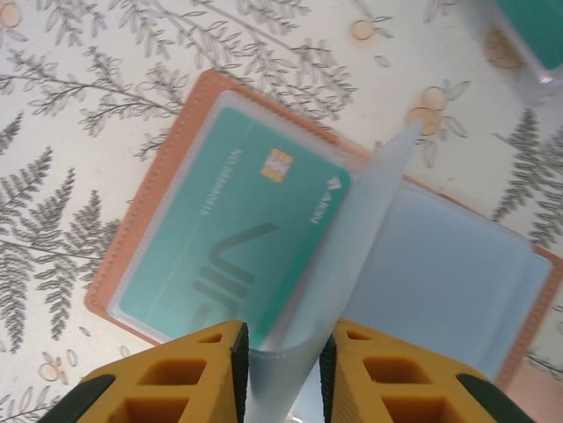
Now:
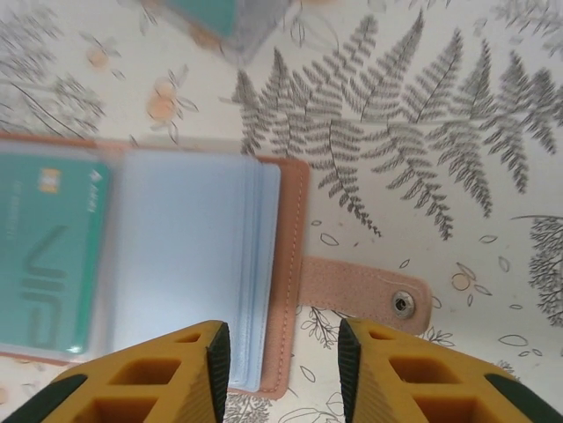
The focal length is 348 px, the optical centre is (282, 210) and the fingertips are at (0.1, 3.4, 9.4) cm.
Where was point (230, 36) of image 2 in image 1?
[552, 69]
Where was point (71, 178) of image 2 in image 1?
[304, 173]
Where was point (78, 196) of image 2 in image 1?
[304, 197]
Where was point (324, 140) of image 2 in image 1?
out of view
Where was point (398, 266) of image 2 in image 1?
out of view
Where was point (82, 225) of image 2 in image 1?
[296, 232]
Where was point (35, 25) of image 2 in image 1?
out of view
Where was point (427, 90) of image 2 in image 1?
out of view
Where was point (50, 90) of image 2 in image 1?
[293, 50]
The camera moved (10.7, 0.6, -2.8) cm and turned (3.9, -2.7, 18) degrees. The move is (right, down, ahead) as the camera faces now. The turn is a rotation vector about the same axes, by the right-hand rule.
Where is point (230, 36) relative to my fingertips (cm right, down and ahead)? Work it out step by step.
In image 1: (552, 69)
Lens distortion: small
Without the rotation = (552, 69) rotated by (-3.9, 2.7, -18) degrees = (515, 13)
Shift in x = 515 - 230 = 285 px
Pixels from centre = 515 - 282 = 233 px
Depth = (focal length × move right - pixels from centre × move ahead) / shift = (348 × 10.7 - 233 × (-2.8)) / 285 = (3723.6 - (-652.4)) / 285 = 4376 / 285 = 15.4 cm
Right of the camera = (x - centre x) × depth / focal length = (230 - 282) × 15.4 / 348 = -2.3 cm
Down from the camera = (y - centre y) × depth / focal length = (36 - 210) × 15.4 / 348 = -7.7 cm
Offset = (right, down, depth) - fingertips = (-2.3, -7.7, 15.4) - (0.1, 3.4, 9.4) = (-2.4, -11.1, 6.0) cm
If I closed now, would that point be between the fingertips? no
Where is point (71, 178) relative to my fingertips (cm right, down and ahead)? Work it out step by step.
In image 1: (304, 173)
Lens distortion: small
Without the rotation = (304, 173) rotated by (-3.9, 2.7, -18) degrees = (311, 189)
Shift in x = 311 - 71 = 240 px
Pixels from centre = 311 - 282 = 29 px
Depth = (focal length × move right - pixels from centre × move ahead) / shift = (348 × 10.7 - 29 × (-2.8)) / 240 = (3723.6 - (-81.2)) / 240 = 3804.8 / 240 = 15.9 cm
Right of the camera = (x - centre x) × depth / focal length = (71 - 282) × 15.9 / 348 = -9.6 cm
Down from the camera = (y - centre y) × depth / focal length = (178 - 210) × 15.9 / 348 = -1.5 cm
Offset = (right, down, depth) - fingertips = (-9.6, -1.5, 15.9) - (0.1, 3.4, 9.4) = (-9.7, -4.9, 6.5) cm
If I closed now, would that point be between the fingertips? no
